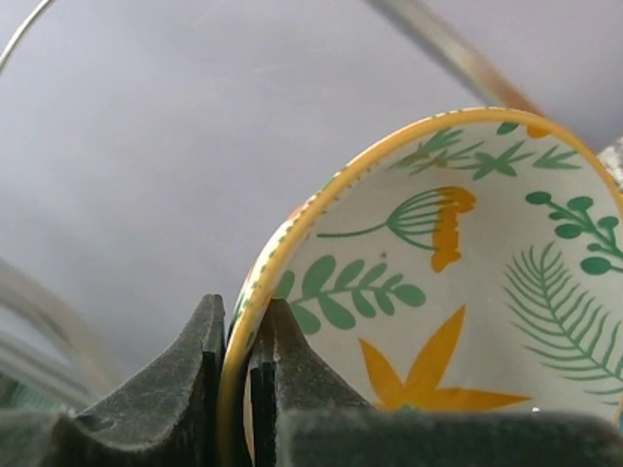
(1) Depth estimate for pixel column 509, row 332, please. I need it in inches.
Solution: 7.2in.
(2) Please tell me the depth of the green-leaf bowl at column 464, row 277 as seen from the camera. I need it in inches.
Solution: 7.0in.
(3) I'd like the distance from the camera to pixel column 416, row 11. I need it in inches.
Solution: 16.4in.
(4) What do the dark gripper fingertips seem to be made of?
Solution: They seem to be made of a dark rubber or plastic-like material.
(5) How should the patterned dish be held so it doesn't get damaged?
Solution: Grip the rim gently but securely
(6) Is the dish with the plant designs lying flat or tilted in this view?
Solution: It looks tilted, with its decorated inside facing the camera.
